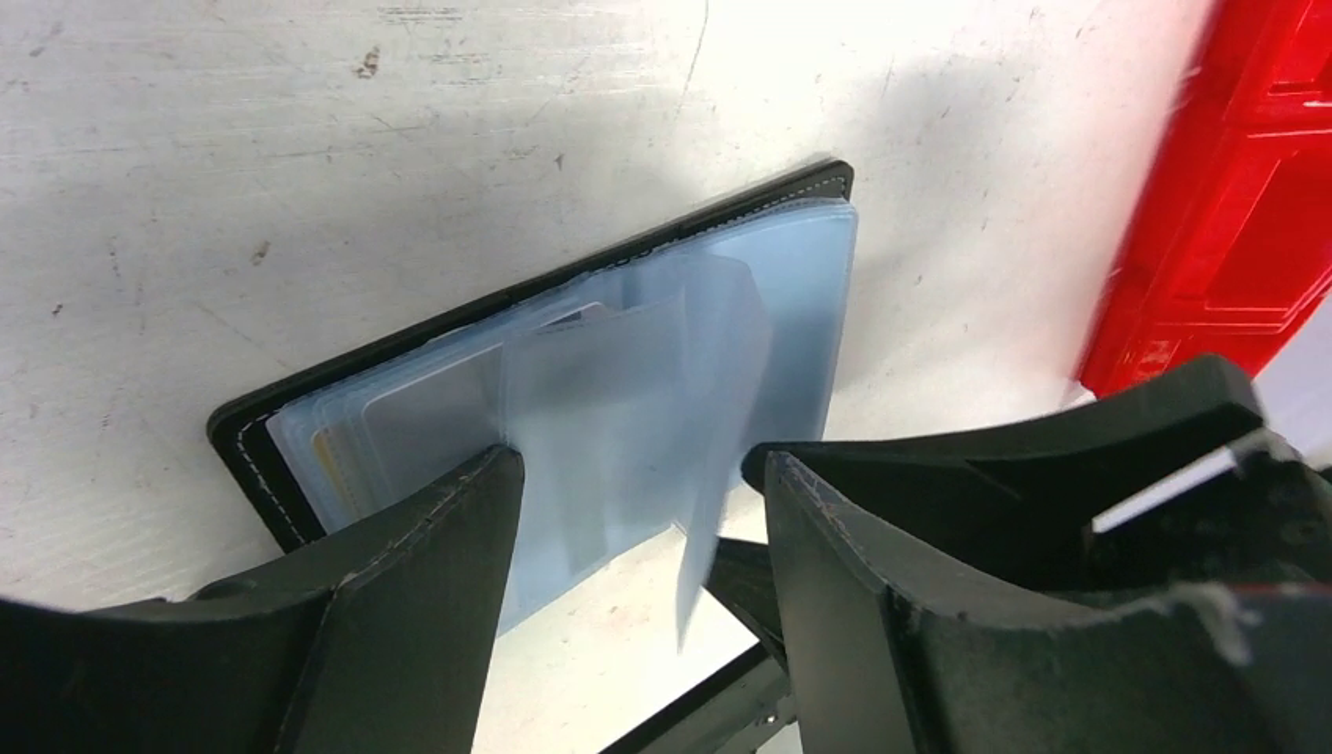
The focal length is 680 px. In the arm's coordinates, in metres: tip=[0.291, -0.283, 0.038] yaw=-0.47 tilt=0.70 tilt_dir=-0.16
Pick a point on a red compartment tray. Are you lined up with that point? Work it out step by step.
Red compartment tray: at (1241, 204)
Where the gripper would land, going straight down: (583, 410)
Error right in the image ~ 0.347 m
Error up in the image ~ -0.029 m, ignoring height (the point only appears above the landing spot because of the viewpoint)
Image right, in the arm's axes = (cos(yaw), sin(yaw)) = (cos(-0.47), sin(-0.47)) = (0.892, -0.453)
Image up, in the arm's axes = (-sin(yaw), cos(yaw)) = (0.453, 0.892)
Move = error right * image right + error up * image up = 0.347 * (0.892, -0.453) + (-0.029) * (0.453, 0.892) = (0.296, -0.183) m
Goal = tip + move = (0.291, -0.283) + (0.296, -0.183) = (0.587, -0.466) m
Distance to move = sqrt(0.296**2 + (-0.183)**2) = 0.348 m
Lined up (within 0.02 m)? 0.348 >= 0.02, so no
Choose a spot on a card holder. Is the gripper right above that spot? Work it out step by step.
Card holder: at (550, 338)
Where the gripper would land, going straight down: (583, 410)
Error right in the image ~ -0.006 m
Error up in the image ~ 0.023 m
Image right, in the arm's axes = (cos(yaw), sin(yaw)) = (cos(-0.47), sin(-0.47)) = (0.892, -0.453)
Image up, in the arm's axes = (-sin(yaw), cos(yaw)) = (0.453, 0.892)
Move = error right * image right + error up * image up = -0.006 * (0.892, -0.453) + 0.023 * (0.453, 0.892) = (0.005, 0.023) m
Goal = tip + move = (0.291, -0.283) + (0.005, 0.023) = (0.296, -0.260) m
Distance to move = sqrt(0.005**2 + 0.023**2) = 0.024 m
Lined up (within 0.02 m)? 0.024 >= 0.02, so no
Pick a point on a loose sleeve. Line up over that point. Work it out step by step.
Loose sleeve: at (726, 409)
Where the gripper would land, going straight down: (583, 410)
Error right in the image ~ 0.044 m
Error up in the image ~ -0.019 m
Image right, in the arm's axes = (cos(yaw), sin(yaw)) = (cos(-0.47), sin(-0.47)) = (0.892, -0.453)
Image up, in the arm's axes = (-sin(yaw), cos(yaw)) = (0.453, 0.892)
Move = error right * image right + error up * image up = 0.044 * (0.892, -0.453) + (-0.019) * (0.453, 0.892) = (0.031, -0.037) m
Goal = tip + move = (0.291, -0.283) + (0.031, -0.037) = (0.322, -0.320) m
Distance to move = sqrt(0.031**2 + (-0.037)**2) = 0.048 m
Already lined up (within 0.02 m)? 0.048 >= 0.02, so no
